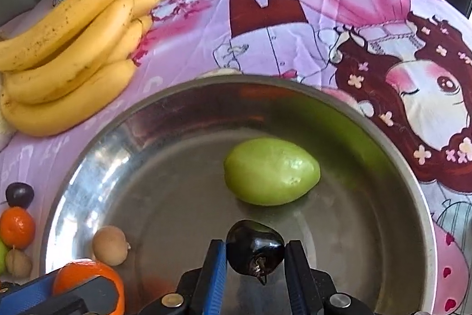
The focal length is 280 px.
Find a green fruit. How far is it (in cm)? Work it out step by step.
Position in the image: (265, 170)
Edge pixels: (224, 171), (319, 171)
Size in the image = 319 - 224 = 95 px
Real size ~ 5.4 cm
Distance from the camera = focal length * real size / size in the image = 280 * 5.4 / 95 = 15.9 cm
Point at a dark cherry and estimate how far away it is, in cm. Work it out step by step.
Position in the image: (255, 248)
Edge pixels: (242, 274), (265, 225)
Size in the image = sqrt((265 - 242)**2 + (274 - 225)**2) = 54 px
Real size ~ 2.5 cm
Distance from the camera = focal length * real size / size in the image = 280 * 2.5 / 54 = 13.0 cm
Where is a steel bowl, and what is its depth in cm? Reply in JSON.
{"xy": [150, 176], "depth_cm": 19.4}
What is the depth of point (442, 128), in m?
0.17
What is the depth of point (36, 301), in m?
0.11
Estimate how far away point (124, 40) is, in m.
0.24
